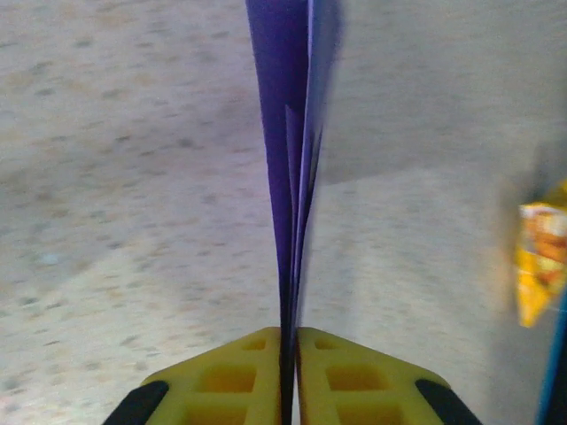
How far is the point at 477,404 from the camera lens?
1.063 feet

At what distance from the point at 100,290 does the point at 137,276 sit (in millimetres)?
13

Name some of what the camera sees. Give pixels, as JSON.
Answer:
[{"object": "paper", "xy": [297, 132]}]

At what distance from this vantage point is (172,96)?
0.435 feet

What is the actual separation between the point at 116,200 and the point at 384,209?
0.156 m

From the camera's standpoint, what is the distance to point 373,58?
204mm

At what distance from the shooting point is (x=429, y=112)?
245mm

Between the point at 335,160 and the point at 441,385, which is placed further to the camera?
the point at 335,160

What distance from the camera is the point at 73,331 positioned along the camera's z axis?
4.57 inches

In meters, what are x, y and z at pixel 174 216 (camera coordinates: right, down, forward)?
(-0.043, 0.000, 0.136)

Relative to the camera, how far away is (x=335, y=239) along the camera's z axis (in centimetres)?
19.3

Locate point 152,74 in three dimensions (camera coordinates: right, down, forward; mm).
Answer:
(-49, -52, 128)

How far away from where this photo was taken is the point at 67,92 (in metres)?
0.112

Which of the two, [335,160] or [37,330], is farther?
[335,160]

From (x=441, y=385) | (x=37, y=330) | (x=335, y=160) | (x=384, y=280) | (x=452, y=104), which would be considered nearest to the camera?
(x=441, y=385)

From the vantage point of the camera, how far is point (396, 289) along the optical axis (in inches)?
9.09

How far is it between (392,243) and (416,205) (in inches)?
1.44

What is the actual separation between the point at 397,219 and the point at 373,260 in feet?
0.113
